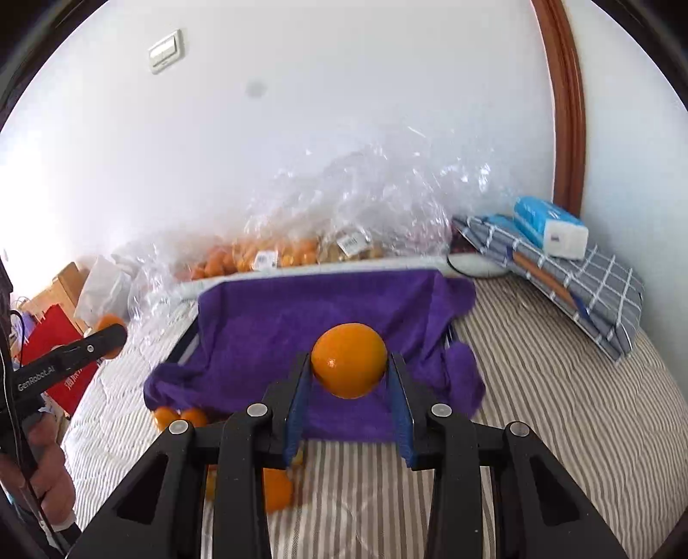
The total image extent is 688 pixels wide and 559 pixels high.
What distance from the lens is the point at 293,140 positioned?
0.418m

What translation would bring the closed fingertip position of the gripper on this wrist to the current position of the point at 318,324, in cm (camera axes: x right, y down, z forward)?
(-3.8, 0.4, 19.4)

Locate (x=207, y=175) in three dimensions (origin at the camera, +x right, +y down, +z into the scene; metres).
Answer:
(-0.290, -0.238, 0.451)

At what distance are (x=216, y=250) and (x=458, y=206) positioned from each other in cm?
46.1

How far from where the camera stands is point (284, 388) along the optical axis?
88mm

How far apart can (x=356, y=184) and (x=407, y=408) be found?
0.411 metres

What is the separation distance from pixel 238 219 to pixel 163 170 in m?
0.225

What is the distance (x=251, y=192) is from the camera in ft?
1.552

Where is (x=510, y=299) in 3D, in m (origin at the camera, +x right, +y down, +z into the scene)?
(0.220, 0.011, 0.312)

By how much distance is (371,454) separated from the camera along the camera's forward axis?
189 mm

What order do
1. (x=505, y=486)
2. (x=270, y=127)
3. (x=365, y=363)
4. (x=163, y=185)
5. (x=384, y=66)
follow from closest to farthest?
(x=505, y=486)
(x=365, y=363)
(x=384, y=66)
(x=270, y=127)
(x=163, y=185)

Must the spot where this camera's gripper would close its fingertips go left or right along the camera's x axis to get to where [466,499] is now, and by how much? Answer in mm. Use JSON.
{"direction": "right", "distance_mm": 26}

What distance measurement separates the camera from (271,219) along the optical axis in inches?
18.85

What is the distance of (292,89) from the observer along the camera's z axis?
0.361 meters

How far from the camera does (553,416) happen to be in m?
0.170

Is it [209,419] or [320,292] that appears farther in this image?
[320,292]

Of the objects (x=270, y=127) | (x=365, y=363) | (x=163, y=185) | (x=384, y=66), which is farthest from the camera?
(x=163, y=185)

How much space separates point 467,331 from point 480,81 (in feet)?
1.487

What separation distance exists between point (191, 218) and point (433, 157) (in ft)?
1.660

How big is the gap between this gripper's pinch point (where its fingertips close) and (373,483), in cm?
12.1

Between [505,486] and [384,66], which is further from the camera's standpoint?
[384,66]

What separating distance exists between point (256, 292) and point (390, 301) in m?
0.195

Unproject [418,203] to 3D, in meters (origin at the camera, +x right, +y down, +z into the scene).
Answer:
(0.102, -0.129, 0.364)

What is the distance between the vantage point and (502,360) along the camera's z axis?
0.238 m

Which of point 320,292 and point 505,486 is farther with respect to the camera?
point 320,292

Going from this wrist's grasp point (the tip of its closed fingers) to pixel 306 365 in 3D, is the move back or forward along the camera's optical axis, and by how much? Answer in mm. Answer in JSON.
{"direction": "back", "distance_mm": 24}

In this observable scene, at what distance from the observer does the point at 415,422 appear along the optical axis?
0.238 ft
